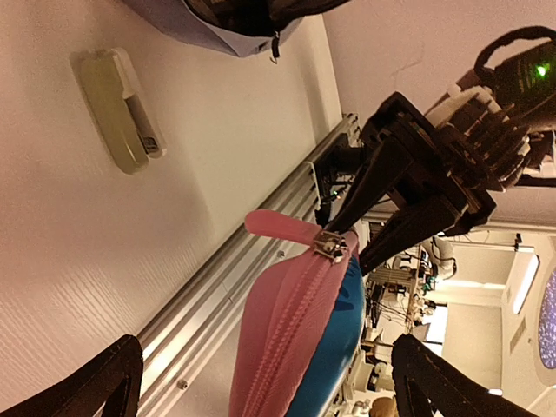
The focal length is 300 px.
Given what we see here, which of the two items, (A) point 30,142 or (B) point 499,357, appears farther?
(B) point 499,357

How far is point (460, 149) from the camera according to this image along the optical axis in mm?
151

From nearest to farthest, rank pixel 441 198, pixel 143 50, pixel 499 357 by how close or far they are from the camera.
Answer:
pixel 441 198 < pixel 143 50 < pixel 499 357

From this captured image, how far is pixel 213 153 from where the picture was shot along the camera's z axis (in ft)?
1.099

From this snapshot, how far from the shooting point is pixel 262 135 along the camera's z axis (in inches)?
16.50

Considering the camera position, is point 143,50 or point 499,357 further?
point 499,357

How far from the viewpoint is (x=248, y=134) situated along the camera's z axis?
15.40 inches

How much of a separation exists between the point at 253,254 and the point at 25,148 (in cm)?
30.3

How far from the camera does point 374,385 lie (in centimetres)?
87.9

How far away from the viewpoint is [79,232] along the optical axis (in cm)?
20.3

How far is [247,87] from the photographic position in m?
0.380

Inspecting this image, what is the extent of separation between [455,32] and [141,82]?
25.84 inches

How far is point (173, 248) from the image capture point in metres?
0.292

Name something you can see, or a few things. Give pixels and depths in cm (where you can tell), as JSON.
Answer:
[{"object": "bag", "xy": [221, 24]}, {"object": "pencil case", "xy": [291, 334], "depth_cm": 10.7}]

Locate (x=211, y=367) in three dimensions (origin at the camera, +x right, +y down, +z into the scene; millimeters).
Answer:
(-75, 210, 333)

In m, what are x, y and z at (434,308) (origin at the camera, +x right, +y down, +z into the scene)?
(1.626, 1.046, 2.496)

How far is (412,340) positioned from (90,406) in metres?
0.101

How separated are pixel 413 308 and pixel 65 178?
3026mm
